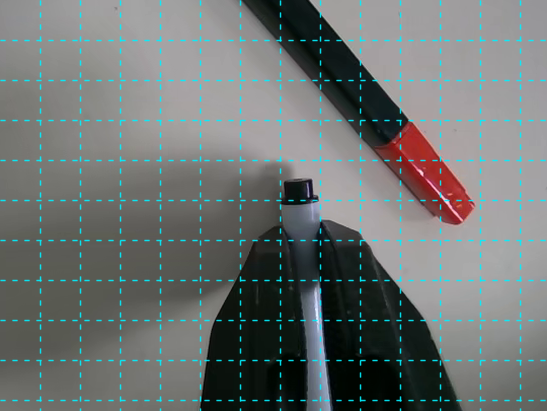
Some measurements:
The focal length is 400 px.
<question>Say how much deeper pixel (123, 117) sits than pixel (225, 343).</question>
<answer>29 mm</answer>
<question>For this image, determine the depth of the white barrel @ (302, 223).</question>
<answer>91 mm</answer>
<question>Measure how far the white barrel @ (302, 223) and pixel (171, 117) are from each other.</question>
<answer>41 mm</answer>
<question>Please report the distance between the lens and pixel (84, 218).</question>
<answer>93 mm</answer>
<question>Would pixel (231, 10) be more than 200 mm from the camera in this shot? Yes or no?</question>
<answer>No</answer>
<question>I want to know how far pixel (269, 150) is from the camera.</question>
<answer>104 mm</answer>
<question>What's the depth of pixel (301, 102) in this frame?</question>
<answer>105 mm</answer>
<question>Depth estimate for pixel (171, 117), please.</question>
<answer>96 mm</answer>
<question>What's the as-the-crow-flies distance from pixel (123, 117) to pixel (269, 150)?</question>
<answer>36 mm</answer>
